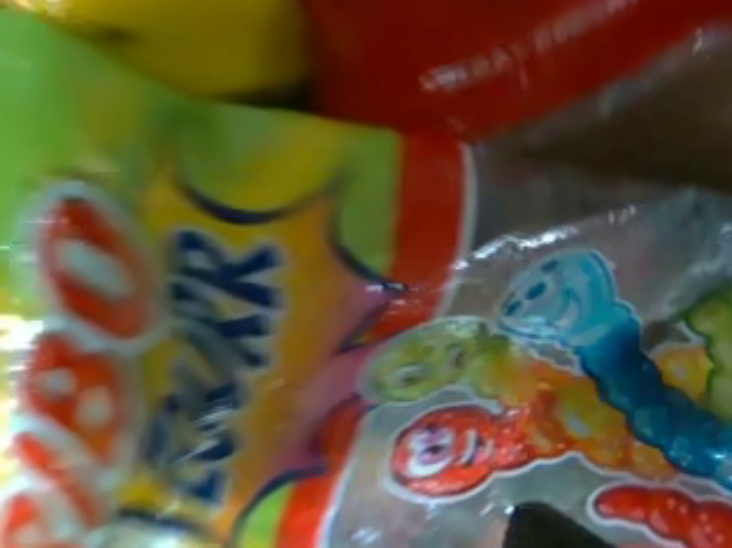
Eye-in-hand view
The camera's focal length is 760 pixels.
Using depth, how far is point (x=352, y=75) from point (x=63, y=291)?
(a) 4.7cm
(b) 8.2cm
a
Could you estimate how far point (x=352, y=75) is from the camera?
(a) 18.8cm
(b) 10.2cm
b
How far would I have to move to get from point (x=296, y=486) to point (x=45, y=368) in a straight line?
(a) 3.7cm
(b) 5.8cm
a
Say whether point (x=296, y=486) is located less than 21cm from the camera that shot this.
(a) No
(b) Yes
b
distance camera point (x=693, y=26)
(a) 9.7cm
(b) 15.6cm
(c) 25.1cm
a
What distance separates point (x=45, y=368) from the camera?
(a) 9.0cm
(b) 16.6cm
a
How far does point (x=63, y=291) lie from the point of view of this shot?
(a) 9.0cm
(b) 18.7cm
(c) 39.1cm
a
